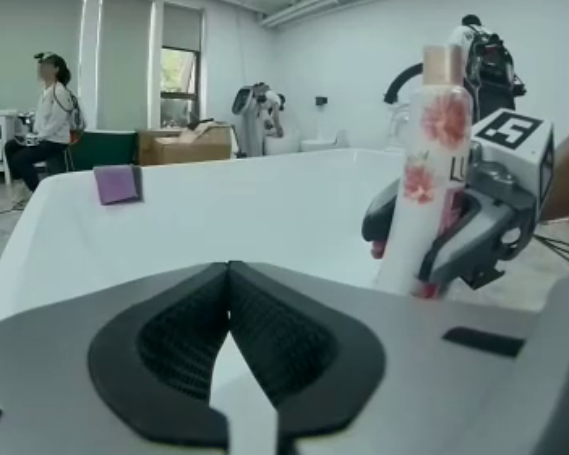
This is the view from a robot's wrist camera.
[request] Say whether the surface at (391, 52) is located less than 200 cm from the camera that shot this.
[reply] no
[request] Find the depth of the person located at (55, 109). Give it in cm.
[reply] Around 118.9 cm.
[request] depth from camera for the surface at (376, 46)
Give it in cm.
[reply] Close to 265.9 cm.
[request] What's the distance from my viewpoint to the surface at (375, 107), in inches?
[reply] I'd say 118.4 in.
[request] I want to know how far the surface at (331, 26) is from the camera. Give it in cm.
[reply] It's about 289.4 cm away.
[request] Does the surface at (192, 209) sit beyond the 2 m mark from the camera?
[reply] no
